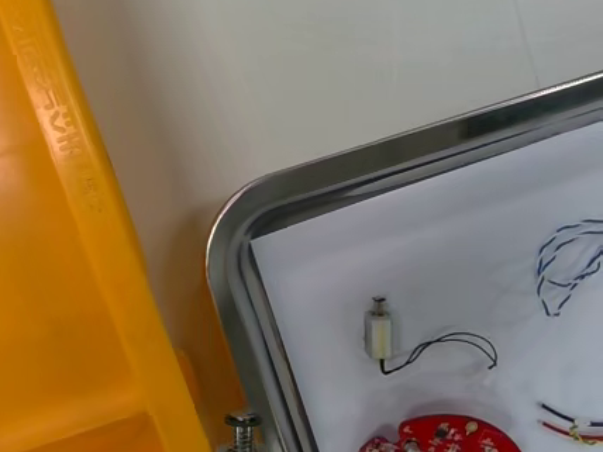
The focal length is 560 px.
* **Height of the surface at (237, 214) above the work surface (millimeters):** 28
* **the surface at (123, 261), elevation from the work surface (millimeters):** 66
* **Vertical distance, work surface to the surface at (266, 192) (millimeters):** 29
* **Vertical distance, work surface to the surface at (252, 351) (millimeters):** 28
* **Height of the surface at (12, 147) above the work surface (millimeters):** 0
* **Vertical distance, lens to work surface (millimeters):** 256
